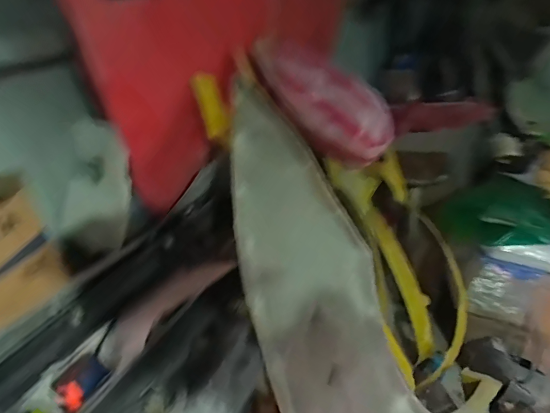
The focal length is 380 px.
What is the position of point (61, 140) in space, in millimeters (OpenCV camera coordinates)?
(-535, -165, 954)

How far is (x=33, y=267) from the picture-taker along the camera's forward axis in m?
0.724

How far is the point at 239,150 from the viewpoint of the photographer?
0.811m

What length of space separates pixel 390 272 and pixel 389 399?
0.587 meters

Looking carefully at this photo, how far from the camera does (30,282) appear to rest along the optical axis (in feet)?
2.346

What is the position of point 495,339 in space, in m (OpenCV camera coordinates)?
(0.871, 0.524, 1.502)

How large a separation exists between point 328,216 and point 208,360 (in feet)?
1.387

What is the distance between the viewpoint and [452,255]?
1.424 metres

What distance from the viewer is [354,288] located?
0.877m

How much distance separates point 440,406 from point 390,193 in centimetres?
93.5

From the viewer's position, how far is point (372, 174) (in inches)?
59.46

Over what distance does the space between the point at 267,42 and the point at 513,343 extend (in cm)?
152.6

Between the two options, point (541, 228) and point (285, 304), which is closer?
point (285, 304)

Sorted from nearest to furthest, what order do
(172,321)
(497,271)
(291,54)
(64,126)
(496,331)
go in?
1. (172,321)
2. (64,126)
3. (291,54)
4. (497,271)
5. (496,331)

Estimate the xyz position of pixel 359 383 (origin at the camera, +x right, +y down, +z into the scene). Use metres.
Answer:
(0.201, 0.419, 0.901)

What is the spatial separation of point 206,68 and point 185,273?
2.096 feet

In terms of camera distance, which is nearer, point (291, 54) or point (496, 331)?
point (291, 54)

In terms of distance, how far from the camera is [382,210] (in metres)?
1.638

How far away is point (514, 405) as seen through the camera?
4.705 feet

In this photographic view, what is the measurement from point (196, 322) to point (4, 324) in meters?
0.350

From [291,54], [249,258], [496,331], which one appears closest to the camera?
[249,258]

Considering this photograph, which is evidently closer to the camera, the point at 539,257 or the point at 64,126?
the point at 64,126

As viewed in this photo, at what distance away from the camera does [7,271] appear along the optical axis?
68.9cm
